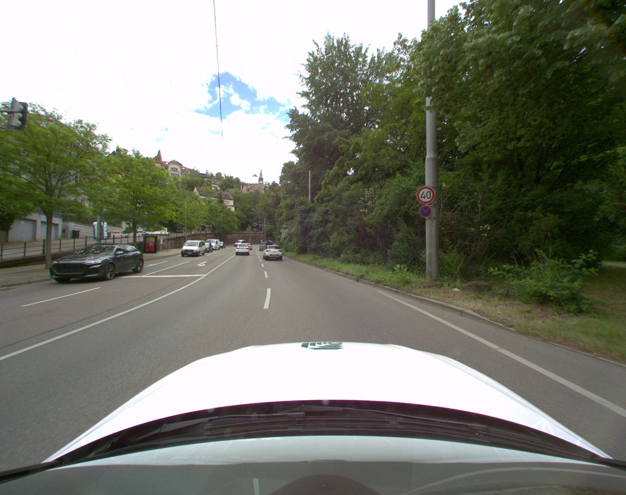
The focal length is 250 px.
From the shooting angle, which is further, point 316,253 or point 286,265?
point 316,253

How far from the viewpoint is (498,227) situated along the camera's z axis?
10.1 meters

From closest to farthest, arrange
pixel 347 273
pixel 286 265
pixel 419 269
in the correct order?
1. pixel 419 269
2. pixel 347 273
3. pixel 286 265

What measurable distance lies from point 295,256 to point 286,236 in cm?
1435

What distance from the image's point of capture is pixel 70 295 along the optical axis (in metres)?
8.93

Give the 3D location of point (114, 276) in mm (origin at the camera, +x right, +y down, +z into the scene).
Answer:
(-9594, 1401, 12501)

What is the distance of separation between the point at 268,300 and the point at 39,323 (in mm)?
5014

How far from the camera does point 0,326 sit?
18.1ft

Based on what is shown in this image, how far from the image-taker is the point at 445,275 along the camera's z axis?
8.60 metres

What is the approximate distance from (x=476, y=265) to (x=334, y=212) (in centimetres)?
1117

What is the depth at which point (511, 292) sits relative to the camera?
5.97 meters

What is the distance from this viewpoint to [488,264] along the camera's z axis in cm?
997

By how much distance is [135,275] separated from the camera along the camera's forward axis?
46.2 feet

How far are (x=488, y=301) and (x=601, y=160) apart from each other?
10427mm

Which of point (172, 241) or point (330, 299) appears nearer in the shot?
point (330, 299)

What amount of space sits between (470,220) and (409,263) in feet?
10.9

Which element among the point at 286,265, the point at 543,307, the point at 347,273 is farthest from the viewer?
the point at 286,265

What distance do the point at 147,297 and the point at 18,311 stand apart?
2806 mm

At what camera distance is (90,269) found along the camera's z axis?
1172 cm

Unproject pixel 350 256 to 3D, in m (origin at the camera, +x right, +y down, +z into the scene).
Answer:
(2.26, 0.54, 15.01)

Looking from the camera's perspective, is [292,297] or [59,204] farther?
[59,204]

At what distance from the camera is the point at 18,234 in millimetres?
25833

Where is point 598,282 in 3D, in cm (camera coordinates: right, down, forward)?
(896, 109, 772)
